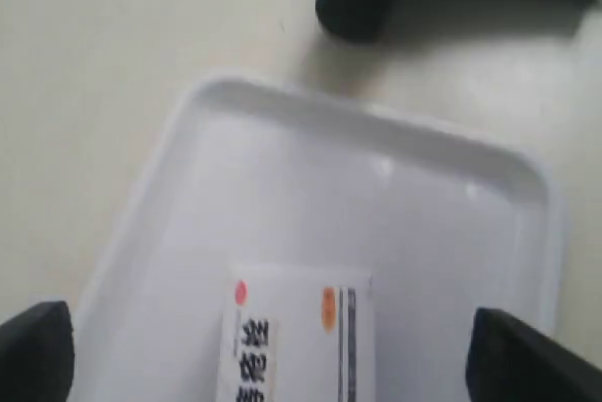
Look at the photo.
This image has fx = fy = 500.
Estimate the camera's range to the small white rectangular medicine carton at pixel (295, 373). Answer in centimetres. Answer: 16.7
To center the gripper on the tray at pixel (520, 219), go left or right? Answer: right
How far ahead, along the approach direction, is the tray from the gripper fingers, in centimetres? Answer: 11.6
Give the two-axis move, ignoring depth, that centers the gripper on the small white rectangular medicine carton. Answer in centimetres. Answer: 0.6 to the right and 3.8 down
